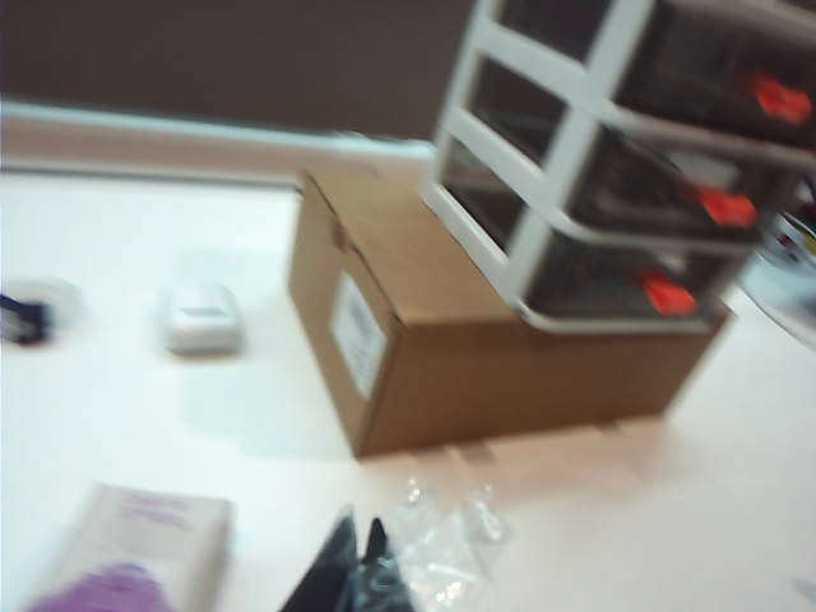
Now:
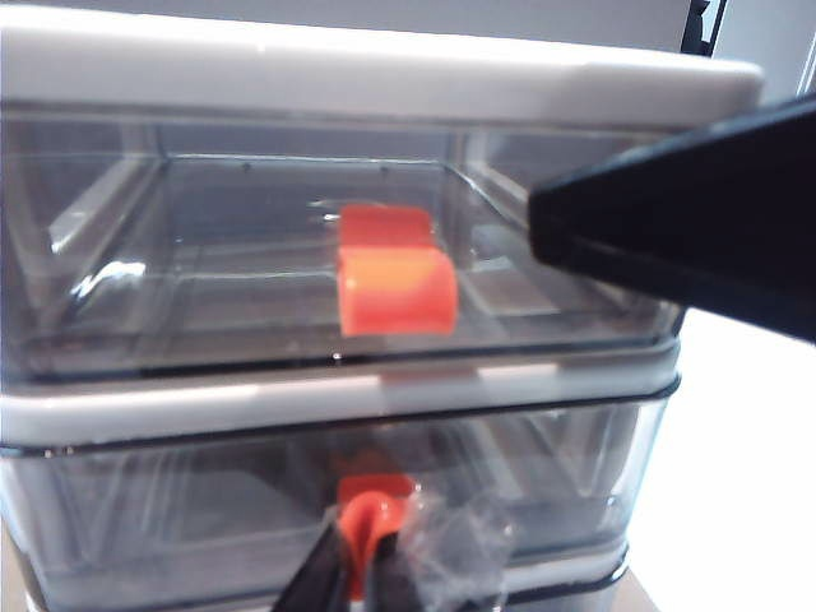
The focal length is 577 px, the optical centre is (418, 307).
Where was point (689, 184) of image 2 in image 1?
out of view
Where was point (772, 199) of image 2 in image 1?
out of view
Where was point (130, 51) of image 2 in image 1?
out of view
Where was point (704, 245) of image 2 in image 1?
out of view
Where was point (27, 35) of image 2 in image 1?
out of view
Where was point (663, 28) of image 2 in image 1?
out of view
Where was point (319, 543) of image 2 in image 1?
on the gripper
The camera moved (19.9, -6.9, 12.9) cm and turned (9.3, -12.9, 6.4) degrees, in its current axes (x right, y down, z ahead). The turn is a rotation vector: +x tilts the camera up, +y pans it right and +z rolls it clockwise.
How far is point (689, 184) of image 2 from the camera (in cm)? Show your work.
Same point in image 1: out of view, so can't triangulate
Depth by eye ~ 8.2 cm
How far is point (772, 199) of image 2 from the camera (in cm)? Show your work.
Same point in image 1: out of view, so can't triangulate
Depth by eye ~ 7.6 cm
